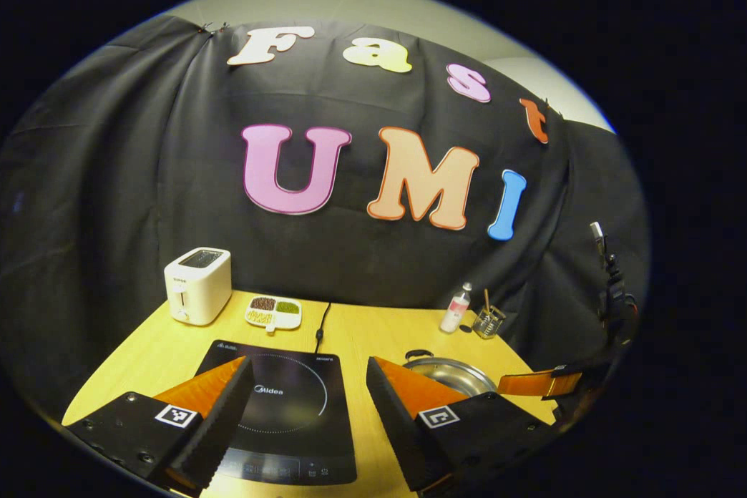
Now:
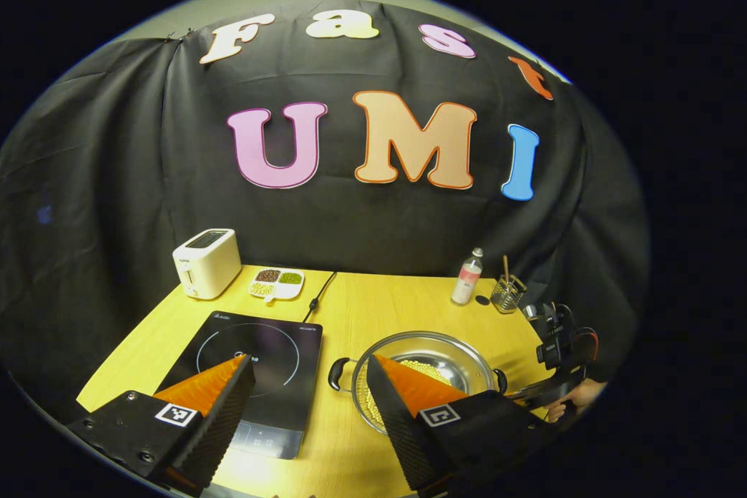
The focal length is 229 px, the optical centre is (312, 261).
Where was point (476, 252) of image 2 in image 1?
[466, 286]
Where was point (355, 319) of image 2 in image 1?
[360, 349]
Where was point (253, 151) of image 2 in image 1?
[264, 170]
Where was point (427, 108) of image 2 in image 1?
[440, 151]
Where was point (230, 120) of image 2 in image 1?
[246, 132]
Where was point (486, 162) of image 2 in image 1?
[478, 205]
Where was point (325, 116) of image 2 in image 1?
[347, 145]
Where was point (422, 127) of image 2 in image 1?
[433, 169]
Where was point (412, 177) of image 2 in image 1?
[416, 216]
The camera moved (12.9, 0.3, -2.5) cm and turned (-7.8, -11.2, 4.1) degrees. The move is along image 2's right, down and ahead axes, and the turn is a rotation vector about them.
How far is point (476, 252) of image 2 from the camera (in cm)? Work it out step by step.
Match in image 1: (466, 286)
Lens distortion: too large to triangulate
Depth by eye ≈ 49.2 cm
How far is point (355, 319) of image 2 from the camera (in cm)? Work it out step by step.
Match in image 1: (360, 349)
Lens distortion: too large to triangulate
Depth by eye ≈ 54.5 cm
